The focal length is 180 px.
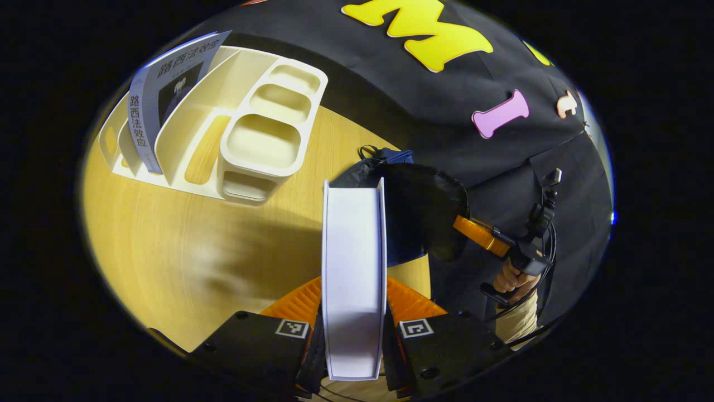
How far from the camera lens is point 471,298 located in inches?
26.75

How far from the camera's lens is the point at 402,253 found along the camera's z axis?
1.510 ft

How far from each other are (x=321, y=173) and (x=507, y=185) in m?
0.798

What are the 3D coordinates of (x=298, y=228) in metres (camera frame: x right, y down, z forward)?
(-0.115, 0.055, 0.336)

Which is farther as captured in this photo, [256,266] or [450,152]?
[450,152]

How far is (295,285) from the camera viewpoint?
0.954 ft

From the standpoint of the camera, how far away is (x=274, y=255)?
0.283 meters

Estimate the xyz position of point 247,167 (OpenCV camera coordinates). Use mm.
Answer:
(-120, -46, 166)

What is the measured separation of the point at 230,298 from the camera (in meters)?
0.198

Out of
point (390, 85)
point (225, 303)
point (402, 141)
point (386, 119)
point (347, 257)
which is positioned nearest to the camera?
point (347, 257)

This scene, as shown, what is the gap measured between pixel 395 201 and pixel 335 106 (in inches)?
15.12

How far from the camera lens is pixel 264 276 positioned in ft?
0.847

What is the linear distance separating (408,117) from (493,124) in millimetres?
363

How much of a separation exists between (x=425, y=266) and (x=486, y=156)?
25.39 inches

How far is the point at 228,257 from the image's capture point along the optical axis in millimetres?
221

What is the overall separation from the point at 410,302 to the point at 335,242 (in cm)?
6.6

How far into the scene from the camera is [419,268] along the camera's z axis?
60.1cm

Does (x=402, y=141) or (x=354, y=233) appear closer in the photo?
(x=354, y=233)

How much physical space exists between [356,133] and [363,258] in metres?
0.556

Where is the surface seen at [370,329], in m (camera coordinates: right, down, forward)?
(0.009, 0.088, 0.083)

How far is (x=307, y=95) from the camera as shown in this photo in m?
0.211

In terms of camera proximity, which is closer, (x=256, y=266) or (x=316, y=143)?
(x=256, y=266)

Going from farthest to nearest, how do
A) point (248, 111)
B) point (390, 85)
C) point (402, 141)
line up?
point (402, 141)
point (390, 85)
point (248, 111)
